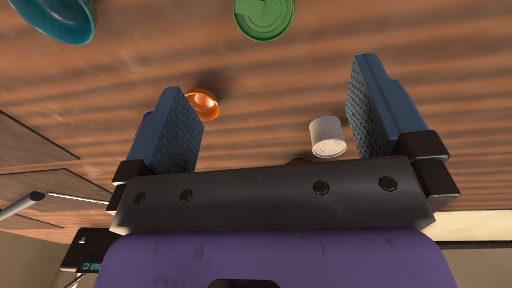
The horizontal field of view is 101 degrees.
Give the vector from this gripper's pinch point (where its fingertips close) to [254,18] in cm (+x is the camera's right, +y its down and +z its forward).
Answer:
(-0.7, -8.1, 5.6)

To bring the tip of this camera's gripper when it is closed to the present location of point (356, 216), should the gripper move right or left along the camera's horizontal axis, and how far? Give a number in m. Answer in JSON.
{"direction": "right", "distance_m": 0.021}

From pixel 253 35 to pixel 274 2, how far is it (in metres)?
0.032

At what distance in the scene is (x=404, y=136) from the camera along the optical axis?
71 mm

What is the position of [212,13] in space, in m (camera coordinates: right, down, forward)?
(-0.046, -0.138, 0.224)

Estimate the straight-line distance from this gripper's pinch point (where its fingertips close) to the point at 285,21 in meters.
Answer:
0.099

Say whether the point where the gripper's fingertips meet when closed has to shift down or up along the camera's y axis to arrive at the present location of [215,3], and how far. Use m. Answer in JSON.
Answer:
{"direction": "up", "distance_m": 0.116}

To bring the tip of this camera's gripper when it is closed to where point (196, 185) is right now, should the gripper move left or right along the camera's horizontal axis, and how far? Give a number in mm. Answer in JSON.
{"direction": "left", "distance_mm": 26}

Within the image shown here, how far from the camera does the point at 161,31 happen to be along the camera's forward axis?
0.242 metres

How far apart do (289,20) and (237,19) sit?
45mm

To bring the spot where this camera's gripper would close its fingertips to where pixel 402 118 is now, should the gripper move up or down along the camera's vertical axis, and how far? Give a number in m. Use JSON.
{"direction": "down", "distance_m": 0.019}

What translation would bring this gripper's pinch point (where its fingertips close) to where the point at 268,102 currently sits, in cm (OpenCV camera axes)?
(1.3, -3.5, 19.7)

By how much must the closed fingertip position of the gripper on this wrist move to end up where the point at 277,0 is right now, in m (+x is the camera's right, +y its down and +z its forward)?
(0.012, -0.088, 0.044)

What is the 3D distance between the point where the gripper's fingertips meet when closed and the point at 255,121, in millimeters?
233

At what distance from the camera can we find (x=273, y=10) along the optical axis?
0.585 ft

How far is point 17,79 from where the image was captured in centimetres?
30.5

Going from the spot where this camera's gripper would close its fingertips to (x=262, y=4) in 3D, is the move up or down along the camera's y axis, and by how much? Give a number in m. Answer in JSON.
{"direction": "up", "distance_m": 0.086}

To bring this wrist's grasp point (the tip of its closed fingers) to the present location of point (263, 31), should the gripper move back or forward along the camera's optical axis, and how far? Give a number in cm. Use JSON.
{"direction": "forward", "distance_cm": 6.4}

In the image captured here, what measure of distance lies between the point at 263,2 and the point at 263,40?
0.031 meters

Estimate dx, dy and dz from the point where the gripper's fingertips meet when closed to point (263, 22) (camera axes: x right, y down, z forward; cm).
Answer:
(0.1, -7.9, 5.8)
